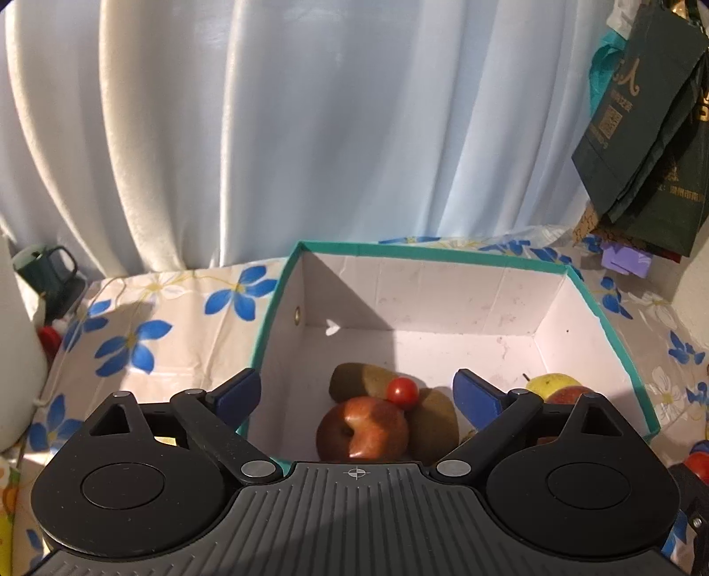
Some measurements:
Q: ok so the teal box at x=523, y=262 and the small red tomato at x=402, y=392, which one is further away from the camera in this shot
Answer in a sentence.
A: Of the pair the teal box at x=523, y=262 and the small red tomato at x=402, y=392, the one farther out is the teal box.
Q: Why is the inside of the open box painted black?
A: The inside of the box isn't black; it's white.
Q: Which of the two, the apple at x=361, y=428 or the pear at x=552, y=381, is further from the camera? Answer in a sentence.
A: Of the apple at x=361, y=428 and the pear at x=552, y=381, the more distant from the viewpoint is the pear.
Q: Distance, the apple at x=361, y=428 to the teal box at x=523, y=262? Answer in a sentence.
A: The distance of the apple at x=361, y=428 from the teal box at x=523, y=262 is about 0.224 meters.
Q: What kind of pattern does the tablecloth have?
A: It has a floral pattern with blue and white flowers on a pale background.
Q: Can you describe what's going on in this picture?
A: A black gripper with two fingers is in front of an open box of fruit and vegetables on a flowery tablecloth, with a pale curtain behind.
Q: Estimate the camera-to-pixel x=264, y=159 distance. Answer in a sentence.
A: From the lens, pixel x=264, y=159 is about 0.364 meters away.
